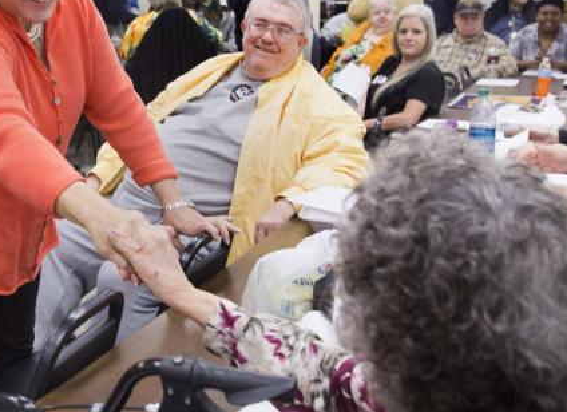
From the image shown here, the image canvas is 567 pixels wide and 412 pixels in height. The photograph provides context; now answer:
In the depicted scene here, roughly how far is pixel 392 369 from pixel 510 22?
276 inches

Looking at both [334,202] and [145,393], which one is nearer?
[145,393]

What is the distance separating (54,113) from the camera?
1.54 m

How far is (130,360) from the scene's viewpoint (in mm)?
1377

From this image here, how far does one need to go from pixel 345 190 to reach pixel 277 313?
27.9 inches

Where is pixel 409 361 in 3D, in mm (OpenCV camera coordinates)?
(109, 134, 729)

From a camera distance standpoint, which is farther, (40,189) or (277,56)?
(277,56)

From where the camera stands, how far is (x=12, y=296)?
64.2 inches

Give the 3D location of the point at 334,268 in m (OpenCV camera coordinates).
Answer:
(0.05, 0.06, 0.80)

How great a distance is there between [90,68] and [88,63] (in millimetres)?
13

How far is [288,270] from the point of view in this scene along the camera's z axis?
5.11 feet

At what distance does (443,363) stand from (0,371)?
121cm

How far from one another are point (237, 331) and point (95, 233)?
0.26m

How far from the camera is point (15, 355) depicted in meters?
1.71

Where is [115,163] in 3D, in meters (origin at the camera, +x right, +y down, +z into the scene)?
(-0.51, -0.13, 2.54)

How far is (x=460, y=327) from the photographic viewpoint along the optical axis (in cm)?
70

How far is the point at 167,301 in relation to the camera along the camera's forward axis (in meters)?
1.28

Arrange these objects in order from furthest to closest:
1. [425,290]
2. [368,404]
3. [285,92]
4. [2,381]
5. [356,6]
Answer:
[356,6]
[285,92]
[2,381]
[368,404]
[425,290]

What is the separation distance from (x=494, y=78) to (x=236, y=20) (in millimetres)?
2129

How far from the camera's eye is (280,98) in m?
2.53

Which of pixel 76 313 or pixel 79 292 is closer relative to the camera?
pixel 76 313

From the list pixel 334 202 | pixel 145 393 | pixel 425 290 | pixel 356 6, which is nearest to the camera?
pixel 425 290

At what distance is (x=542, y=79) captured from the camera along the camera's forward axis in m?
4.54
